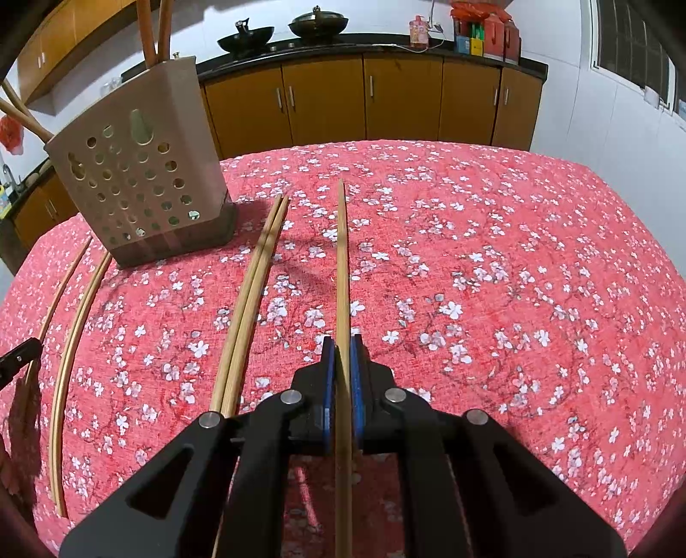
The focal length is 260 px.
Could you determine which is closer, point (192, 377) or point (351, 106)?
point (192, 377)

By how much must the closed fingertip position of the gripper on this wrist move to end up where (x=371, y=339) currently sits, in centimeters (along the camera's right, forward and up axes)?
(1.3, 0.3, 0.6)

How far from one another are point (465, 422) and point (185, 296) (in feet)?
0.569

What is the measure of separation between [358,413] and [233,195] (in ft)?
0.765

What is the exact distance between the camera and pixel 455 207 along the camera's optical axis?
20.6cm

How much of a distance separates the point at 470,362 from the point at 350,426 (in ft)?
0.221

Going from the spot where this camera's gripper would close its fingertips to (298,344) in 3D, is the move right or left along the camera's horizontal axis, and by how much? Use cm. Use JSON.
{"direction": "left", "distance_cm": 2.4}

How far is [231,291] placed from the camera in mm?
159

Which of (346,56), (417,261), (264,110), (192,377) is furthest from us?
(264,110)

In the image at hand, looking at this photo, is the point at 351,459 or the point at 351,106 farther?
the point at 351,106

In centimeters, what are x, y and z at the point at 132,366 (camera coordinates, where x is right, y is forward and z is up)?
(-13.4, 12.2, -5.6)

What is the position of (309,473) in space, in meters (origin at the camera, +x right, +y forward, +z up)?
(-0.014, 0.091, -0.083)

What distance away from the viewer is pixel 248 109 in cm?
101.4

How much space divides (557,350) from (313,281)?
15.7 centimetres

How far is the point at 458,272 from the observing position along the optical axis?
0.516ft

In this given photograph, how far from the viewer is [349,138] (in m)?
1.223

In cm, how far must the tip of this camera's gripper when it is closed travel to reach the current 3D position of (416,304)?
4.8

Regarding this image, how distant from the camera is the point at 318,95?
1022mm

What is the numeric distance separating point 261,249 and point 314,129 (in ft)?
4.003

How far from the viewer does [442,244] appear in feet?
0.576

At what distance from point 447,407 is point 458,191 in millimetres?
193

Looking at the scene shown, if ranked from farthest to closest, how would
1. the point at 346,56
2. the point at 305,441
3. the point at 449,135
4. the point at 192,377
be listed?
the point at 449,135
the point at 346,56
the point at 192,377
the point at 305,441

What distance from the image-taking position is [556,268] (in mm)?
155

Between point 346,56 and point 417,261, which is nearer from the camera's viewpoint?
point 417,261

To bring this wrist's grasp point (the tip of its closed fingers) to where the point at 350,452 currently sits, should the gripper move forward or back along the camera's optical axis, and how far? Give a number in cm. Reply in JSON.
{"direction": "back", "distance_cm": 3.4}

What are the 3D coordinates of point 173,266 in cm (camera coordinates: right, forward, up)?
(-13.3, 17.7, 1.0)

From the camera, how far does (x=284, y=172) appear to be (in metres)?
0.258
